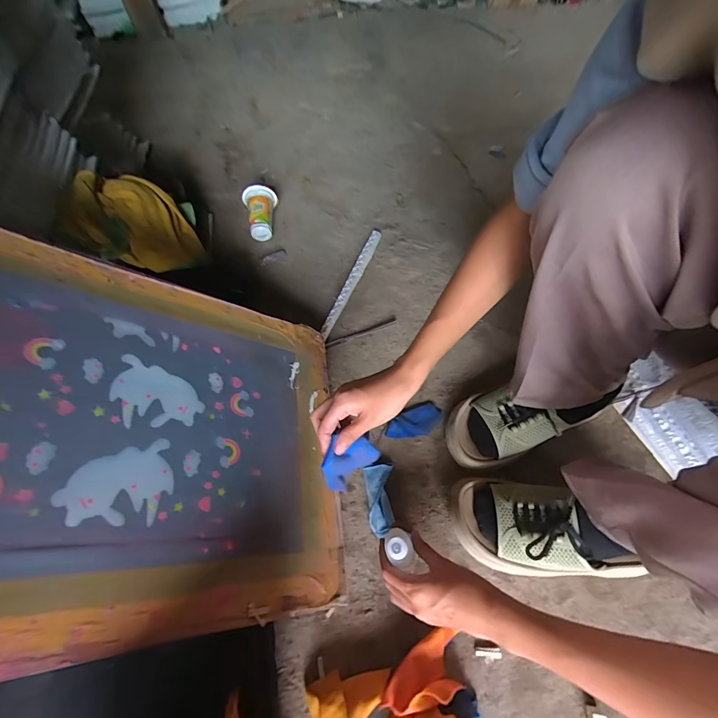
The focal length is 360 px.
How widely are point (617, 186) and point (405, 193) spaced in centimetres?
66.9

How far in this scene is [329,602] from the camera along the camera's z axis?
0.396m

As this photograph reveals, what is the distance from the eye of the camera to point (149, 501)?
335 millimetres

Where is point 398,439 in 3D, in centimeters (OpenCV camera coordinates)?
(5.8, 11.7, 52.6)

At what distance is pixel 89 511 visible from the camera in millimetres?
305

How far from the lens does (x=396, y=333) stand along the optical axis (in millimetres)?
624

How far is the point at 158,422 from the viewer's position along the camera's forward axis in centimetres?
37.1

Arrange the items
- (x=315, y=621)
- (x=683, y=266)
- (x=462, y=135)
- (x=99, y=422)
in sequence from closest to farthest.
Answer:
(x=683, y=266) → (x=99, y=422) → (x=315, y=621) → (x=462, y=135)

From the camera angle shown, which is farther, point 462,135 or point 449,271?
point 462,135

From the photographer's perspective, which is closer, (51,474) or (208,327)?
(51,474)

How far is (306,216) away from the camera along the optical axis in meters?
0.787

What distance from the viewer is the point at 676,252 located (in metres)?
0.209

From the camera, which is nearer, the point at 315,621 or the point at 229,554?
the point at 229,554

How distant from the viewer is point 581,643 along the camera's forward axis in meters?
0.278

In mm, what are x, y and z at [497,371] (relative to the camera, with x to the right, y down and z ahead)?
(221, 20, 578)

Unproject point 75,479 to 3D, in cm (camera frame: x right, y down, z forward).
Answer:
(-24.1, 10.3, 30.8)

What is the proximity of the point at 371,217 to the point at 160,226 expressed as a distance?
40.2 centimetres

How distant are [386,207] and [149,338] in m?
0.577

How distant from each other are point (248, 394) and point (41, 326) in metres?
0.209

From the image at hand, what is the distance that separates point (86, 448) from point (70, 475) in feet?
0.081

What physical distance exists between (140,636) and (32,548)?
0.352 feet

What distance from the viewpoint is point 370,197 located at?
82.0 cm

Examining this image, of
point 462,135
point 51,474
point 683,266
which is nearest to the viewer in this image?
point 683,266
